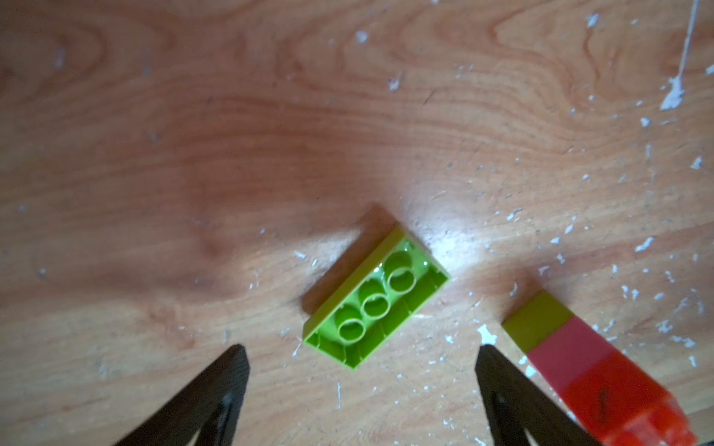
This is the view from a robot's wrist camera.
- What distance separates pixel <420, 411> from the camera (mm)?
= 164
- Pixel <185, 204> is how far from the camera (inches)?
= 3.7
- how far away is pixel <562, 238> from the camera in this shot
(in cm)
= 13.1
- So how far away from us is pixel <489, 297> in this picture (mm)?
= 137
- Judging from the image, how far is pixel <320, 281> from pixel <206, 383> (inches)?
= 2.1
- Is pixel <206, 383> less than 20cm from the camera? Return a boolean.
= true
